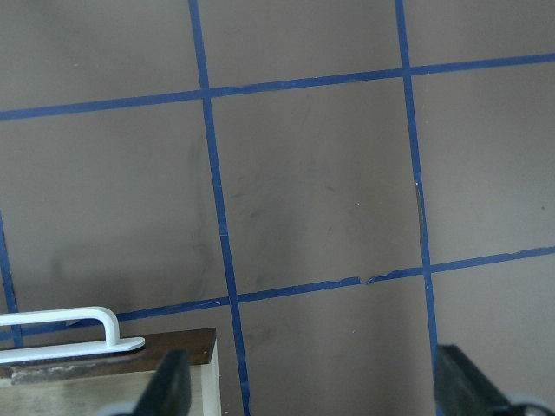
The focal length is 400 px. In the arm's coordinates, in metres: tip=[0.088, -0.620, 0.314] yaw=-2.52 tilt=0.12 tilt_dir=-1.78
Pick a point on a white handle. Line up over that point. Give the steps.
White handle: pixel (114, 344)
Where the gripper would land: (266, 255)
Offset right in the picture ~ -0.128 m
Offset up in the picture ~ -0.048 m
Picture right, in the arm's axes = (cos(yaw), sin(yaw)) = (cos(-2.52), sin(-2.52)) = (-0.813, -0.582)
Picture up, in the arm's axes = (-sin(yaw), cos(yaw)) = (0.582, -0.813)
Move = offset right * picture right + offset up * picture up = -0.128 * (-0.813, -0.582) + (-0.048) * (0.582, -0.813) = (0.076, 0.114) m
Target = tip + move = (0.088, -0.620) + (0.076, 0.114) = (0.164, -0.506) m
Distance to move = sqrt(0.076**2 + 0.114**2) = 0.137 m
Lined up to begin with (within 0.02 m)? 0.137 >= 0.02, so no
